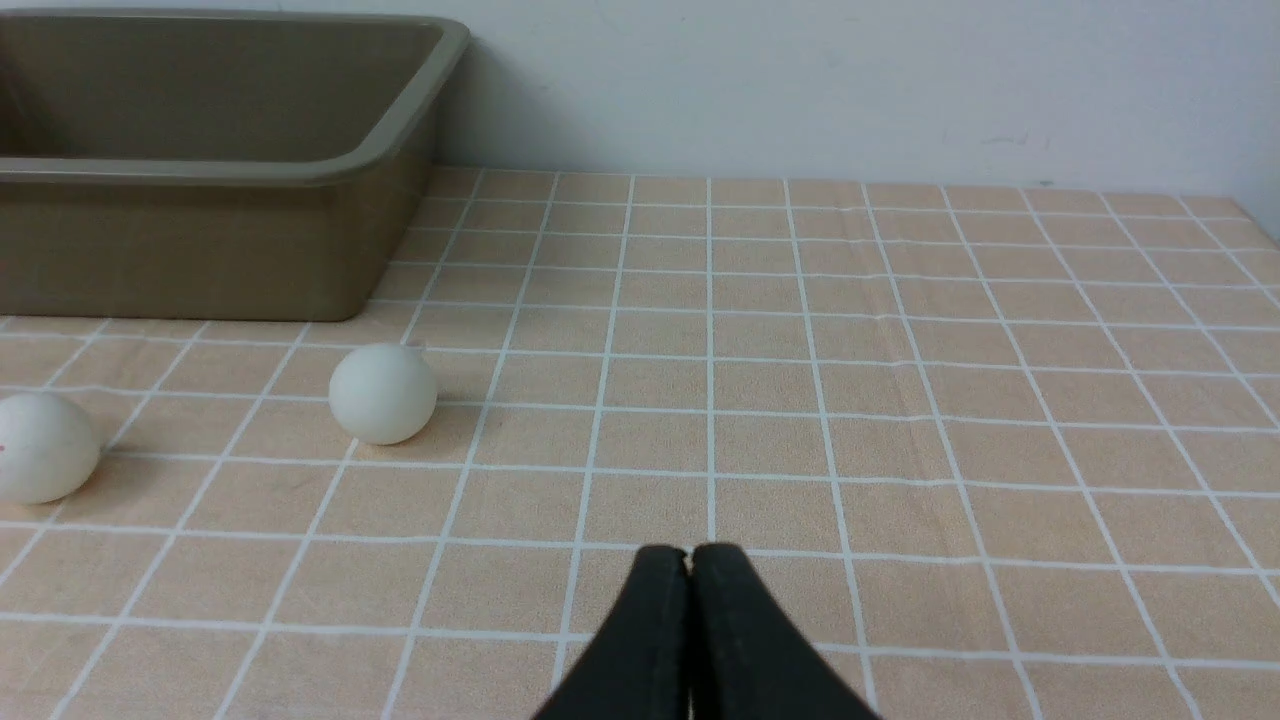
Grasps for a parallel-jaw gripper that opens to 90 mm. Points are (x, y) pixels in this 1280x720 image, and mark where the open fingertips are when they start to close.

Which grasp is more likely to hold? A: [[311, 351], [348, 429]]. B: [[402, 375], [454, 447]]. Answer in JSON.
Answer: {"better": "B", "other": "finger_hits_object"}

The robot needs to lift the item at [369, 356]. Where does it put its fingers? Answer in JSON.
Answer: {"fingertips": [[319, 466], [465, 386]]}

